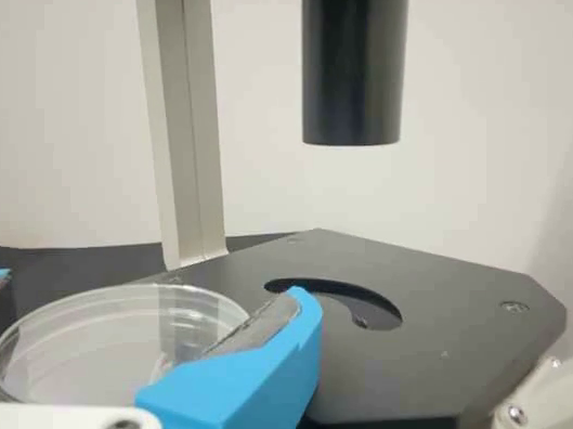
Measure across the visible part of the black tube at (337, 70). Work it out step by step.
Actual size: about 4.4 cm
Opposite edges: (302, 70), (403, 70)
Apparent size = 403 - 302 = 101 px
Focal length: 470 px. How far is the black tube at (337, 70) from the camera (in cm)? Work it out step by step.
Depth = focal length * actual size / apparent size = 470 * 4.4 / 101 = 20.5 cm
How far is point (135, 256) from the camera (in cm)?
98.4
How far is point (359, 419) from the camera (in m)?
0.15
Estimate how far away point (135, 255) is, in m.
0.99
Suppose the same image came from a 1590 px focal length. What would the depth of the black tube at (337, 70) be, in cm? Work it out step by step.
Depth = focal length * actual size / apparent size = 1590 * 4.4 / 101 = 69.3 cm
